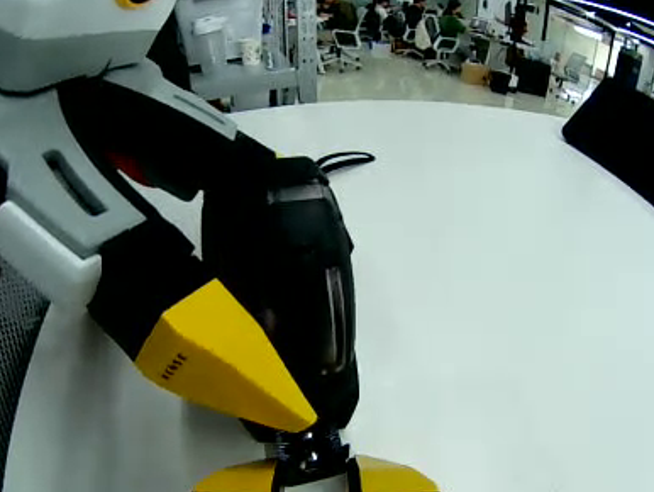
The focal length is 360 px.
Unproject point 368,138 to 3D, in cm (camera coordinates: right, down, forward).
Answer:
(4.4, -11.3, 36.3)

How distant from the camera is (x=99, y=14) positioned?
7.6 cm

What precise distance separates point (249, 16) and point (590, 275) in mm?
1125

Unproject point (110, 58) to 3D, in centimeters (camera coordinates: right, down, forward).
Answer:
(-7.7, -7.3, 10.3)

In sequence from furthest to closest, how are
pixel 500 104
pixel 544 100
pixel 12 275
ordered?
pixel 544 100, pixel 500 104, pixel 12 275

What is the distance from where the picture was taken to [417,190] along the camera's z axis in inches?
10.92

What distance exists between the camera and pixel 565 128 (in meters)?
0.423

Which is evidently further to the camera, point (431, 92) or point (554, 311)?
point (431, 92)

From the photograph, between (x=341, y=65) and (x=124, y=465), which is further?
(x=341, y=65)

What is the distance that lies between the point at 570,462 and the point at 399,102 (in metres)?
0.472

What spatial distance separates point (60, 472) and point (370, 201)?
0.832 ft

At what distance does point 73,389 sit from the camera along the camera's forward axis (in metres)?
0.134

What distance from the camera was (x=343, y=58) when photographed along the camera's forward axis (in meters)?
3.903

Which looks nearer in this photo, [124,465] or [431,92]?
[124,465]

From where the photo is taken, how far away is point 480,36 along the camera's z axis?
3.888 metres

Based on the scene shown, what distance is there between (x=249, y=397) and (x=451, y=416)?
0.306 ft

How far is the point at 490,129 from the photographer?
0.419 metres

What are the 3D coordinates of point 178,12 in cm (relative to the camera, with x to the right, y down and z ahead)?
(-42.6, -72.8, 86.1)

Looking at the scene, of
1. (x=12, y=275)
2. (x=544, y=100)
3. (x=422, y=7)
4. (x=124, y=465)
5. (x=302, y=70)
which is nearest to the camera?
(x=124, y=465)

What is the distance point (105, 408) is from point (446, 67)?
503.5 centimetres

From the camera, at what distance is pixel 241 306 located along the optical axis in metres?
0.089

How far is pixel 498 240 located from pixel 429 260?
63 millimetres

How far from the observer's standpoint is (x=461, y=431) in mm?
127
